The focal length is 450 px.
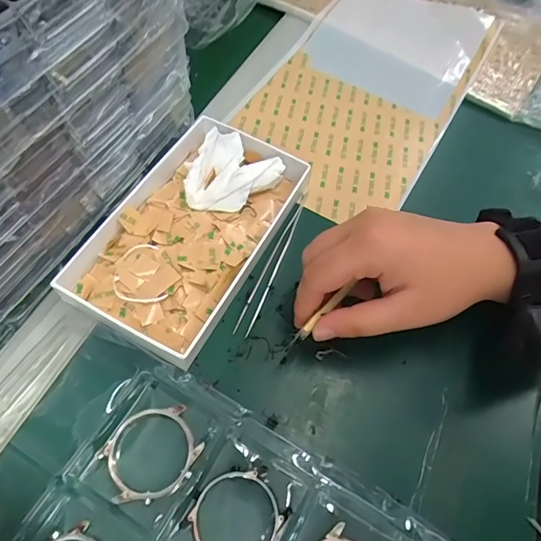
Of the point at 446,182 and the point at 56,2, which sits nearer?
the point at 56,2

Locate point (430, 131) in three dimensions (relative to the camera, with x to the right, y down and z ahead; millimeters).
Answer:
(140, -122, 394)

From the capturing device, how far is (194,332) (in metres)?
0.289

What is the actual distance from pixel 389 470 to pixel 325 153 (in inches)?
9.72

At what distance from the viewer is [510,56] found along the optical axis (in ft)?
1.492

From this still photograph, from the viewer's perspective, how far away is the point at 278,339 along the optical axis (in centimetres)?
29.8

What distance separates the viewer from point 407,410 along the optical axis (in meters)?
0.282

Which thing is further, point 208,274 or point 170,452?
point 208,274

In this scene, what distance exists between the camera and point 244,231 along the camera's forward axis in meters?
0.325

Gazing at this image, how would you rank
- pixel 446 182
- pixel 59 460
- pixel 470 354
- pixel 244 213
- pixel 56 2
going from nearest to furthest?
1. pixel 56 2
2. pixel 59 460
3. pixel 470 354
4. pixel 244 213
5. pixel 446 182

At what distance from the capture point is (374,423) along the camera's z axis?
0.911 ft

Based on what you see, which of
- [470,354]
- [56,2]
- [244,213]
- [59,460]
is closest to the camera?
[56,2]

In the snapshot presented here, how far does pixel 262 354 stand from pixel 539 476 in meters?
0.179

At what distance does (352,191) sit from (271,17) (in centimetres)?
25.3

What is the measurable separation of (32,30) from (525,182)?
0.379m

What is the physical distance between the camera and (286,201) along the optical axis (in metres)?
0.345

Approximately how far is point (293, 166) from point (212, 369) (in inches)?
6.42

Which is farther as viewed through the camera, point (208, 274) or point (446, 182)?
point (446, 182)

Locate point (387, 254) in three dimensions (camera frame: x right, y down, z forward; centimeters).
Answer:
(6.3, -0.9, 24.4)

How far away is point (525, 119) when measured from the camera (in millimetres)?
412

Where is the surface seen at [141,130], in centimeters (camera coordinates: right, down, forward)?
(-8.9, -9.6, 31.0)

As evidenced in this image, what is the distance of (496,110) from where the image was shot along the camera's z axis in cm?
41.9

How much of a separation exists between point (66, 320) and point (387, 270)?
0.200m
